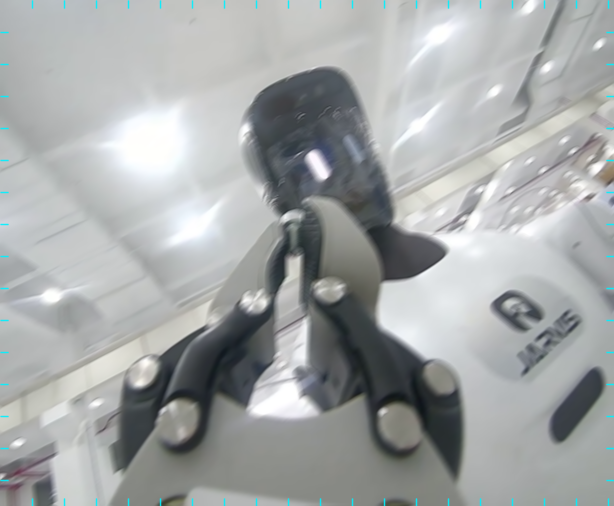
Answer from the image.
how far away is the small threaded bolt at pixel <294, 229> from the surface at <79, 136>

3.94 metres

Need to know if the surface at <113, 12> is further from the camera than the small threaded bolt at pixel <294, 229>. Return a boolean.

true

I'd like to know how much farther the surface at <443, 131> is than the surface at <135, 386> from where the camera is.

4.99 metres

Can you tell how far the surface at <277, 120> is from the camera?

0.32 metres

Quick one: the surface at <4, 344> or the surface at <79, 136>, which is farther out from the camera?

the surface at <4, 344>

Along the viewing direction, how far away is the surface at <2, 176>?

2.75 metres

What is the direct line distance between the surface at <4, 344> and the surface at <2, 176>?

2.80 metres

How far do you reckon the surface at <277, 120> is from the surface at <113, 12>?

3.37 metres

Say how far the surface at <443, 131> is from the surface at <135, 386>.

5.93 metres

